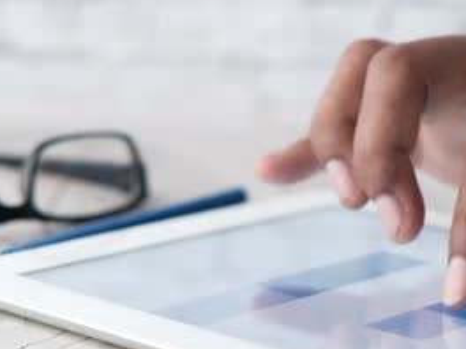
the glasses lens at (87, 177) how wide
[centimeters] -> 4.6 cm.
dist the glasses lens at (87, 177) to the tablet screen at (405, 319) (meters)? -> 0.295 m.
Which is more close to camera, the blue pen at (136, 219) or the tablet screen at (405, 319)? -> The tablet screen.
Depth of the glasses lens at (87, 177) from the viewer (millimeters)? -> 754 mm.
